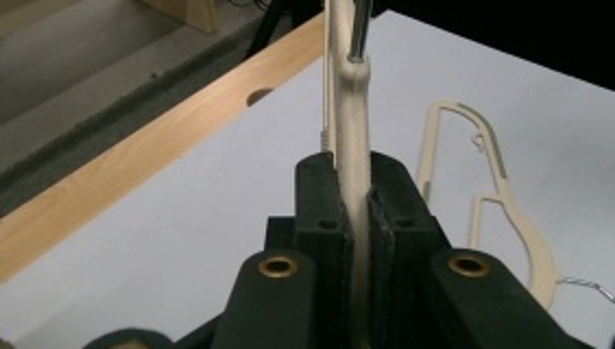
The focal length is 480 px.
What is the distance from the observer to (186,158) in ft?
1.68

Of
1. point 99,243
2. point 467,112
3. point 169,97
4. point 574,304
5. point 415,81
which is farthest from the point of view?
point 169,97

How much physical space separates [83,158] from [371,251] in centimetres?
145.4

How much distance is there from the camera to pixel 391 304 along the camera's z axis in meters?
0.08

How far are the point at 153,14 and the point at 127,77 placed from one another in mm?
424

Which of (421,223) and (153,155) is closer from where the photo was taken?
(421,223)

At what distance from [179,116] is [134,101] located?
41.36 inches

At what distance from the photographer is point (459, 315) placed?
0.203ft

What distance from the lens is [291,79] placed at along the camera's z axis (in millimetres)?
595

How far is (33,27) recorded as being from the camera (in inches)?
74.14

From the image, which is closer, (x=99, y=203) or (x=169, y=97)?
(x=99, y=203)

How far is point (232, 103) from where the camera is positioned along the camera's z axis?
600 mm

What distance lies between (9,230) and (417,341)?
514 mm

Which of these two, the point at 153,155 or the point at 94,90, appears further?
the point at 94,90

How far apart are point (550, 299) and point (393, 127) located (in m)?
0.23

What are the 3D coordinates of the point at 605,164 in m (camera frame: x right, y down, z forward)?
(0.300, -0.010, 0.480)

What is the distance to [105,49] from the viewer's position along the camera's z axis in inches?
69.06

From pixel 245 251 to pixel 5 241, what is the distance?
9.92 inches

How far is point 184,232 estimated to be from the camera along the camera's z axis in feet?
1.46

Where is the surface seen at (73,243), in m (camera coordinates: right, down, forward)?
(-0.221, 0.065, 0.441)

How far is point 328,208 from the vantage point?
0.283 feet

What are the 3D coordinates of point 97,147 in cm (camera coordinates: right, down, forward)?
(-63.4, -8.2, 140.7)

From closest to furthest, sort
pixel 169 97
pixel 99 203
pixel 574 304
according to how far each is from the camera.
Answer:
pixel 574 304
pixel 99 203
pixel 169 97
